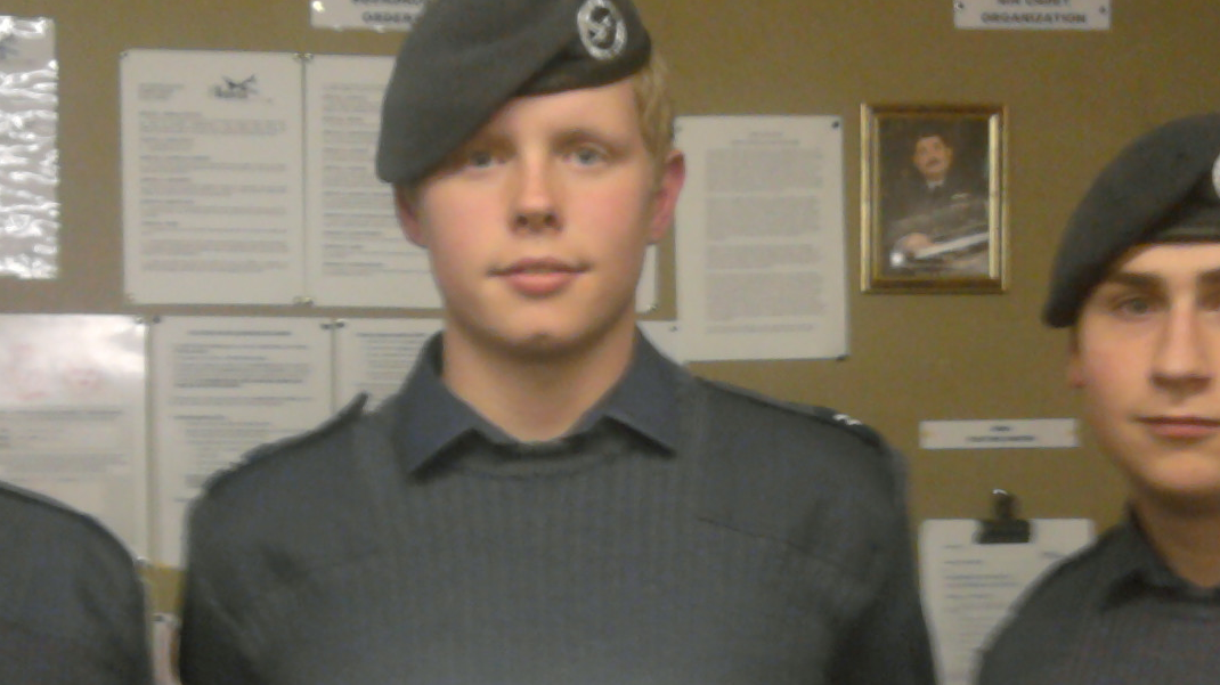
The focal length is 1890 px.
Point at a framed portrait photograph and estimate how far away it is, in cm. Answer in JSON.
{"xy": [934, 201], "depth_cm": 212.9}
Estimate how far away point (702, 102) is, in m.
2.097
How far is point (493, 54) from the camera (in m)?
1.198
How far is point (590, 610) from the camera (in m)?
1.212
